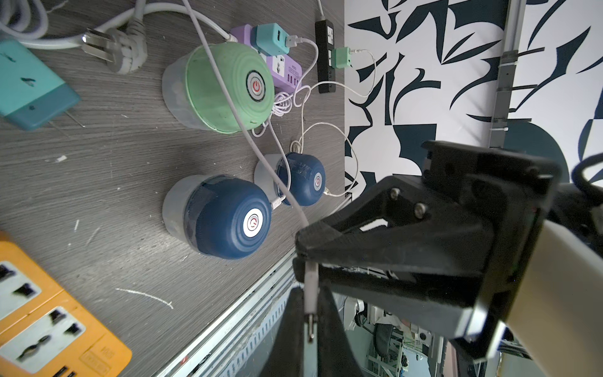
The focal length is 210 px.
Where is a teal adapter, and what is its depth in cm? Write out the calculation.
Location: (268, 35)
Opposite edges: (250, 41), (286, 38)
Size in the image = √((286 − 250)² + (41 − 38)²) = 36 px
Physical size ≈ 5.2 cm
Depth = focal length × physical size ÷ size in the image = 210 × 5.2 ÷ 36 = 30.3 cm
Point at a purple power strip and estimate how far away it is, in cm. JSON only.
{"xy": [285, 69], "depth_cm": 39.2}
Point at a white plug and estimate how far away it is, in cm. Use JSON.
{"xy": [120, 47], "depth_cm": 18.7}
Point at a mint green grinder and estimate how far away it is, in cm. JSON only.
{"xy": [193, 96], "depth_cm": 21.4}
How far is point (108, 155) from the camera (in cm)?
20.8
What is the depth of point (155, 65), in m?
0.236
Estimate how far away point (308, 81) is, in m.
0.518
